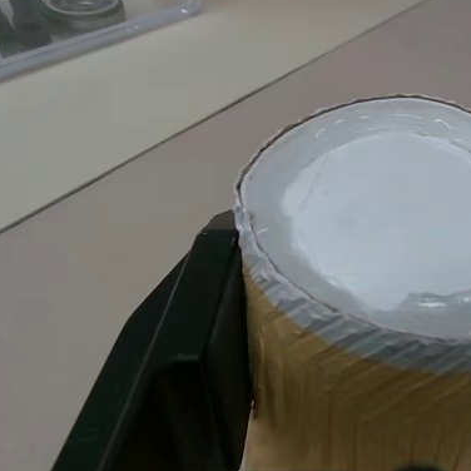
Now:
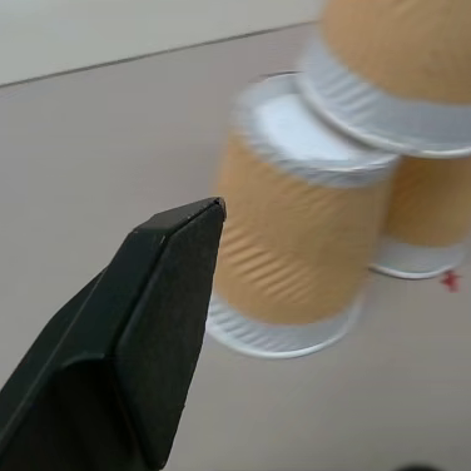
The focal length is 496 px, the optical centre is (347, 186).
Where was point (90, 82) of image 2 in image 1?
[52, 230]
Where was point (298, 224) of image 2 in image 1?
out of view
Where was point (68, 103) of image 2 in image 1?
[28, 274]
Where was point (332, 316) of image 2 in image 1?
out of view
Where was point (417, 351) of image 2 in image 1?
out of view
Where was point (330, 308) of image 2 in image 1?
out of view
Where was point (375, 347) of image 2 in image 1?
out of view
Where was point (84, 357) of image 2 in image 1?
on the gripper
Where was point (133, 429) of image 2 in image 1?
on the gripper
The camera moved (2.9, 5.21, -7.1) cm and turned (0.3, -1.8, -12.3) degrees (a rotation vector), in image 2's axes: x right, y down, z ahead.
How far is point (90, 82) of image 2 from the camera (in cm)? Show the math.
Match in image 1: (52, 230)
Lens distortion: small
Without the rotation = (52, 230) rotated by (-0.3, 1.8, 12.3) degrees = (70, 171)
Shift in y = 171 − 82 = 89 px
Pixels from centre = 171 − 186 = -15 px
Depth = (focal length × move down − pixels from centre × move ahead) / shift = (496 × 5.21 − (-15) × (-7.1)) / 89 = (2584.16 − 106.5) / 89 = 2477.66 / 89 = 27.8 cm
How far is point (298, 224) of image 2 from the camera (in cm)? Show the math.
Match in image 1: out of view, so can't triangulate
Depth ≈ 14.5 cm
